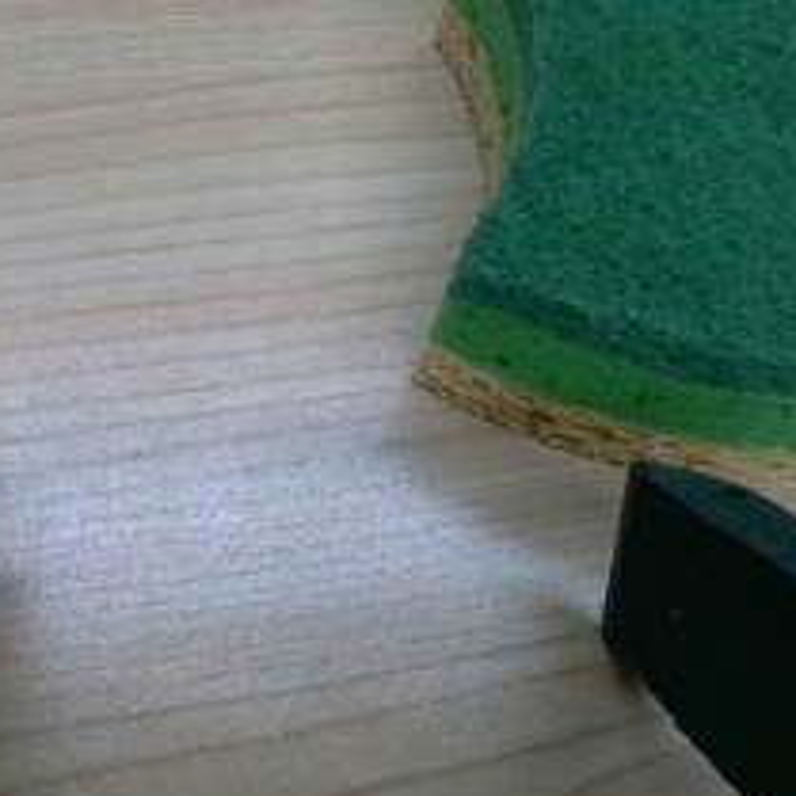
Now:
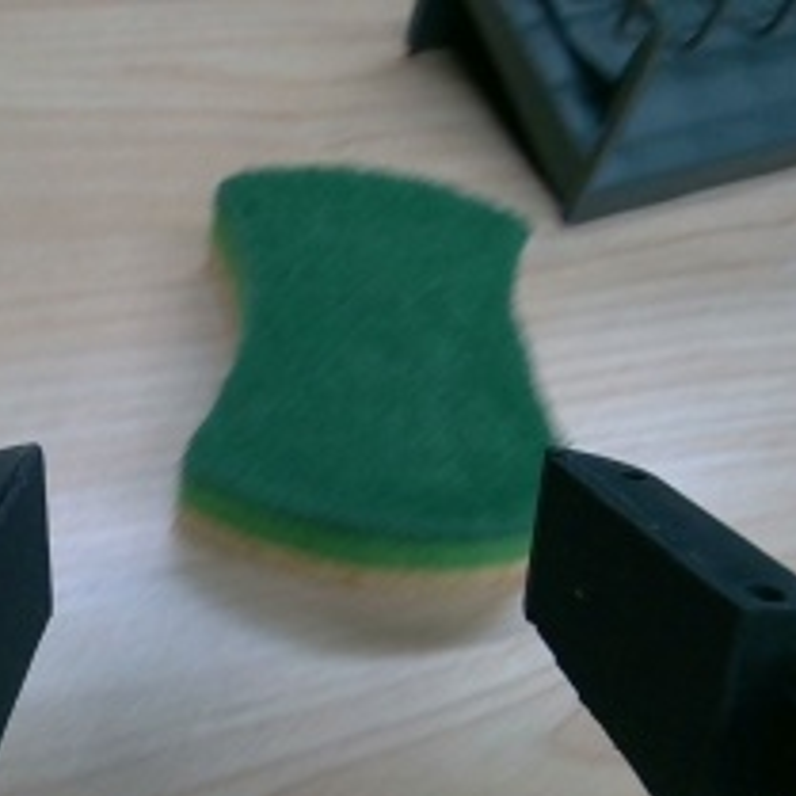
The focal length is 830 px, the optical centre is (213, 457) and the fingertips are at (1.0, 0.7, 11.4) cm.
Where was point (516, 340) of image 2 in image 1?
out of view
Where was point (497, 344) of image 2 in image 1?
out of view
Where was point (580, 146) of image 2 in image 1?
out of view
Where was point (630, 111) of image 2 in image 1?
out of view
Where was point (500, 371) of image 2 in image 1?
out of view
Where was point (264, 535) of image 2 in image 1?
[567, 390]
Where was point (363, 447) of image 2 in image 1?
[759, 245]
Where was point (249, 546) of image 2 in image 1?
[534, 409]
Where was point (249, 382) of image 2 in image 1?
[557, 153]
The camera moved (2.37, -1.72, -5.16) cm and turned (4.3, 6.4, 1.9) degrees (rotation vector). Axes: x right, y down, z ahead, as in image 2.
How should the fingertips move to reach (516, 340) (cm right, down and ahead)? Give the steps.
Match in image 1: out of view, so can't triangulate
Estimated depth: about 17.3 cm
Right of the camera = (x - centre x) * depth / focal length = (516 - 213) * 17.3 / 830 = 6.3 cm
Down from the camera = (y - centre y) * depth / focal length = (340 - 457) * 17.3 / 830 = -2.4 cm
From the fingertips = (right, down, depth) - fingertips = (6.3, -2.4, 17.3) - (1.0, 0.7, 11.4) = (5.3, -3.1, 5.9) cm
Between the fingers? no
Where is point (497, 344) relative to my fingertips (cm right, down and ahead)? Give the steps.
Match in image 1: out of view, so can't triangulate
Estimated depth: about 17.2 cm
Right of the camera = (x - centre x) * depth / focal length = (497 - 213) * 17.2 / 830 = 5.9 cm
Down from the camera = (y - centre y) * depth / focal length = (344 - 457) * 17.2 / 830 = -2.3 cm
From the fingertips = (right, down, depth) - fingertips = (5.9, -2.3, 17.2) - (1.0, 0.7, 11.4) = (4.9, -3.0, 5.8) cm
Between the fingers? no
